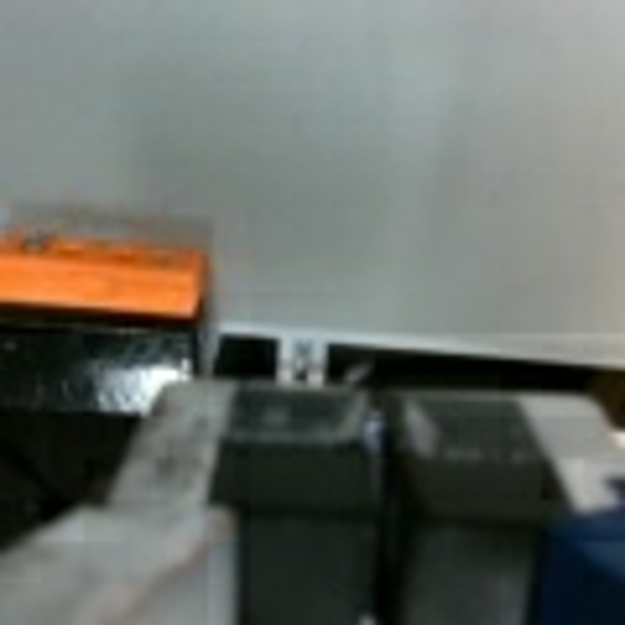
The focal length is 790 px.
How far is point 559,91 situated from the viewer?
0.207 meters

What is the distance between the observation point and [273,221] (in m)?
0.225

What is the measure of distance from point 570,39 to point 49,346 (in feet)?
0.534

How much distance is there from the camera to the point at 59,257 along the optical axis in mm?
217

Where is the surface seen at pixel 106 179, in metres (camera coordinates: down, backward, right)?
(-0.044, -0.219, -0.064)

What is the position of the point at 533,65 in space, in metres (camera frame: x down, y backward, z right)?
(-0.070, -0.204, 0.050)

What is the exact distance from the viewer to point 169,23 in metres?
0.200

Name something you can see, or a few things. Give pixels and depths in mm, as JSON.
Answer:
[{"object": "small orange block-shaped button", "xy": [101, 278], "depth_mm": 219}]

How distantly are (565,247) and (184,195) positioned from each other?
0.109m

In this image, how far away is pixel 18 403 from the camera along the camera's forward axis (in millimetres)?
234

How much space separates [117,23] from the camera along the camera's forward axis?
0.655ft

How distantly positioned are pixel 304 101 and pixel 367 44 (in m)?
0.021

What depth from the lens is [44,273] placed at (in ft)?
0.715

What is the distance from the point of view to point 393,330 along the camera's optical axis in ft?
0.799
